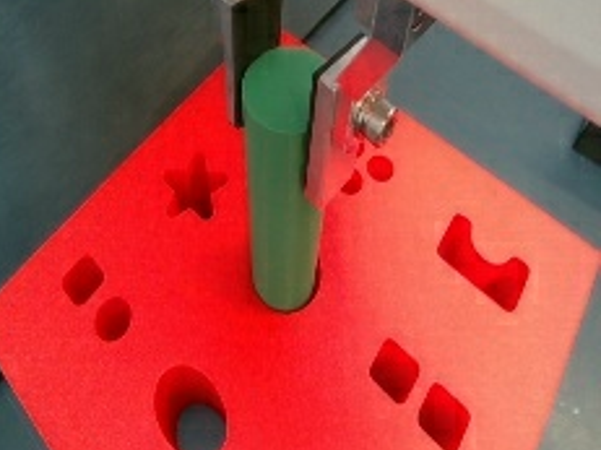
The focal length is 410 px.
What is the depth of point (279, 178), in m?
0.136
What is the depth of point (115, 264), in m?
0.212
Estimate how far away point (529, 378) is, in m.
0.183
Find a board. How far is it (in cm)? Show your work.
Pixel: (118, 383)
Edges: (35, 256), (541, 431)
Size in pixels = sqrt((541 - 35)^2 + (431 - 256)^2) = 535 px
Actual size ≈ 25.0 cm
Depth = focal length * actual size / size in pixels = 410 * 25.0 / 535 = 19.2 cm
